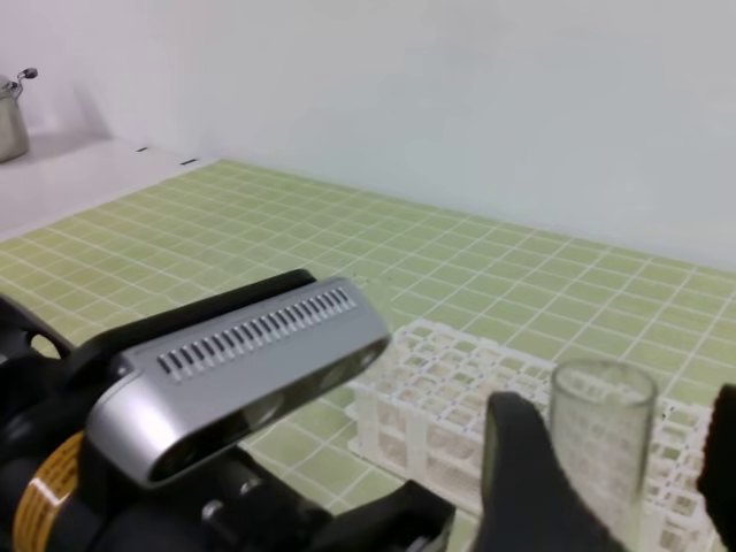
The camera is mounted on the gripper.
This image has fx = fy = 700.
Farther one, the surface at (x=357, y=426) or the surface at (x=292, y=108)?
The surface at (x=292, y=108) is further away.
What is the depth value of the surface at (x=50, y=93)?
Its depth is about 152.1 cm.
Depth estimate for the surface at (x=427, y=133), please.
Around 93.3 cm.
